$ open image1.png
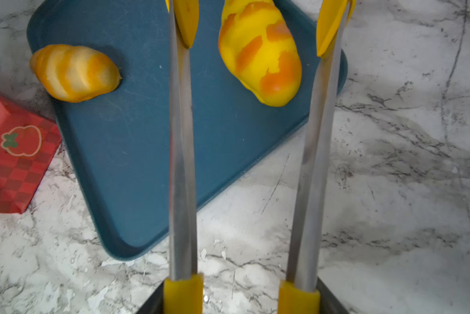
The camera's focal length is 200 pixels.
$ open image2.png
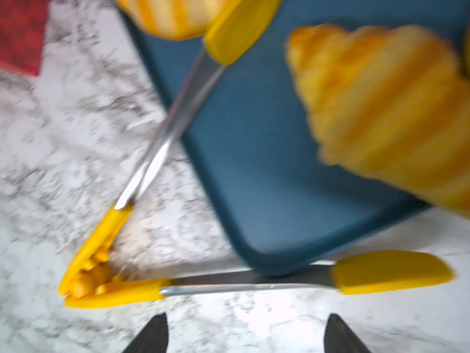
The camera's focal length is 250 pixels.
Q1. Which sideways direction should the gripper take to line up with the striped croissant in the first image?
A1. left

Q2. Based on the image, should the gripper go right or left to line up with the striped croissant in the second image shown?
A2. right

